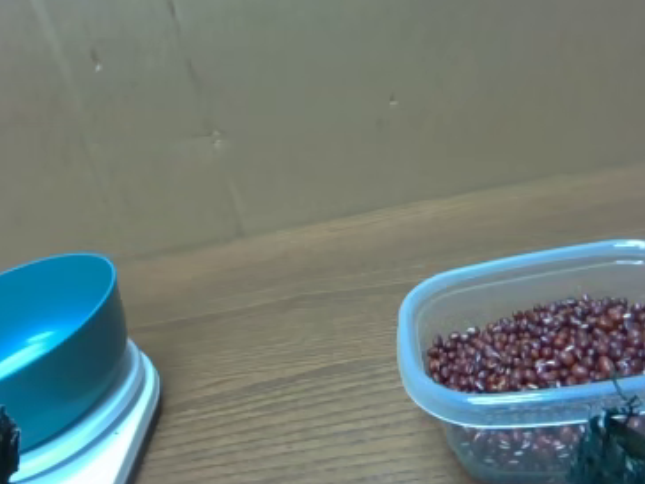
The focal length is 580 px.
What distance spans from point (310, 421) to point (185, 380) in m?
0.122

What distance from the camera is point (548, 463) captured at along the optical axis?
0.888ft

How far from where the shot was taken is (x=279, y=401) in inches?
15.54

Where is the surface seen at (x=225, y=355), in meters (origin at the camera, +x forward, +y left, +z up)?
(0.457, 0.077, -0.090)

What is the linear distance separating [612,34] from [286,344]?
0.416 m

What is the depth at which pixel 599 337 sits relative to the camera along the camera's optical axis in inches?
11.98

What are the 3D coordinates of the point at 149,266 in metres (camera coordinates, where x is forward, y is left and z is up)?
(0.651, 0.198, -0.028)

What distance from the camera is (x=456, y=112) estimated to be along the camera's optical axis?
0.584 meters

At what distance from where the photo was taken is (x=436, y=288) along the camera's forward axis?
0.338 meters

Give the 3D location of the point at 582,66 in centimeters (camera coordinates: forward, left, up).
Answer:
(55.6, -24.8, 16.8)

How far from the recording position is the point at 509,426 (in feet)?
0.812

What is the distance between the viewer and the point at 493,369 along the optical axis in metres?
0.308

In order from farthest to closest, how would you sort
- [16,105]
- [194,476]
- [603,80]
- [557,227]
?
[16,105], [603,80], [557,227], [194,476]

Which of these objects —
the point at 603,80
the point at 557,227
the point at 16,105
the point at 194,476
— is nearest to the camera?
the point at 194,476

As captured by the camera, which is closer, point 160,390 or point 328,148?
point 160,390

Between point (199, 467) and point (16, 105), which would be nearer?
point (199, 467)

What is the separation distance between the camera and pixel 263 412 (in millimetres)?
387

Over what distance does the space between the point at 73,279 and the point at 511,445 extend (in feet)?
1.086

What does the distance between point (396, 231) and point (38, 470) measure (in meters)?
0.371

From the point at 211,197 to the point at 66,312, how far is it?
9.49 inches

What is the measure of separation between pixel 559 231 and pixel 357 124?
22.3cm

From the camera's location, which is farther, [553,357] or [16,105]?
[16,105]

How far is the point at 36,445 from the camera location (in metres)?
0.343
